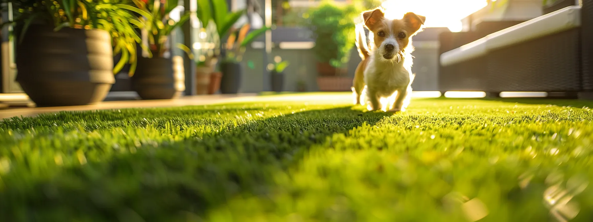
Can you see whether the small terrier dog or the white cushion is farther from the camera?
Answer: the white cushion
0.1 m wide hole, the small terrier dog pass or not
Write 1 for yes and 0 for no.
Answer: 0
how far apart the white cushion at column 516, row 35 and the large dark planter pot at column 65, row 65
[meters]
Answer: 2.05 m
